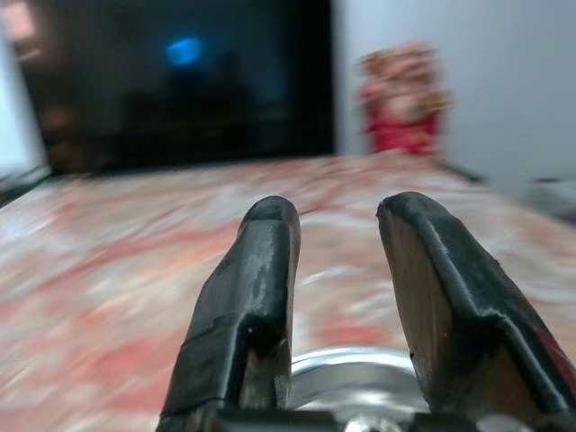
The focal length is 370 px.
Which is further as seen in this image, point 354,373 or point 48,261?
point 48,261

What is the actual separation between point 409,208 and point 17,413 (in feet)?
0.99

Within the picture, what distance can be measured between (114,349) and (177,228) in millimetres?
267

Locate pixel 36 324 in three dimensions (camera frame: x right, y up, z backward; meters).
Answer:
(-0.236, -0.106, -0.339)

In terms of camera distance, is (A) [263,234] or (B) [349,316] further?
(B) [349,316]

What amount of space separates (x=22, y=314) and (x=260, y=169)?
0.61m

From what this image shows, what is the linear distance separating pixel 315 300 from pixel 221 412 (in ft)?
1.05

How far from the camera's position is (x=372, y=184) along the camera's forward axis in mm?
783

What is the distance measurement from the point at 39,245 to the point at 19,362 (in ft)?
0.87

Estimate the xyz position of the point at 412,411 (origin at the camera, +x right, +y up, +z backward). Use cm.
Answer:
(7.3, -11.6, -20.8)

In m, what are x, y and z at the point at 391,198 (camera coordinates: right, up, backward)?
(0.029, 0.004, -0.099)

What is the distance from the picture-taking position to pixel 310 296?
1.215 ft

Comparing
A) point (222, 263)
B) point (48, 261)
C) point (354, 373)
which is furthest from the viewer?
point (48, 261)

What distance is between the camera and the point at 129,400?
0.836 feet

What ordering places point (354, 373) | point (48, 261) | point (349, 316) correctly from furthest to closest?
1. point (48, 261)
2. point (349, 316)
3. point (354, 373)

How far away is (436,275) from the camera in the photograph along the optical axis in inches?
2.54

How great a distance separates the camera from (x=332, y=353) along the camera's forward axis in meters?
0.23

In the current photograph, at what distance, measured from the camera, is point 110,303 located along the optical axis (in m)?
0.37

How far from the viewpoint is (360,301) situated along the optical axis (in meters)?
0.36

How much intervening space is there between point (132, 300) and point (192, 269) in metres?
0.08

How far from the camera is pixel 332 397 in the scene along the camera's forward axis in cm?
21.5

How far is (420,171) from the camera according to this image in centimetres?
85.1

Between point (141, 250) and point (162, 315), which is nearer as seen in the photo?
point (162, 315)
